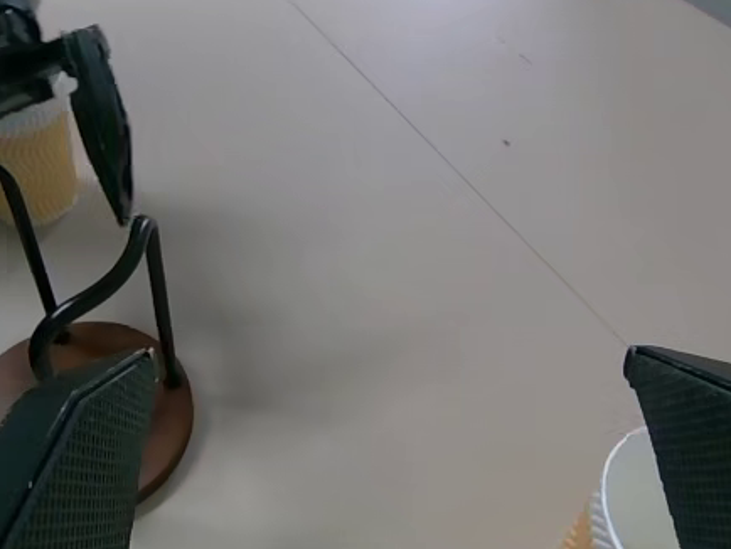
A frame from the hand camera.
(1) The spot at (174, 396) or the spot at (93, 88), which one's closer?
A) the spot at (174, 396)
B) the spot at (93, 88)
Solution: B)
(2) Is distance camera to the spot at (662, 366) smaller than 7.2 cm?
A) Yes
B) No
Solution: B)
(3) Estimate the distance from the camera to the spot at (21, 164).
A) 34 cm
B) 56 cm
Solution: A)
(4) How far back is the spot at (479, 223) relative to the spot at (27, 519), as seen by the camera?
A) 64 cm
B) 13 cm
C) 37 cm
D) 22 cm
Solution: C)
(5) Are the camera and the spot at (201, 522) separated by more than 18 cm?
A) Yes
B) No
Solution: A)
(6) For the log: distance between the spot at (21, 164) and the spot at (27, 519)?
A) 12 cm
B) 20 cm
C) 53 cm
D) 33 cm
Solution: D)
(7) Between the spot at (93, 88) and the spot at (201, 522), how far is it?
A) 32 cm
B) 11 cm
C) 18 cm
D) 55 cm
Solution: C)
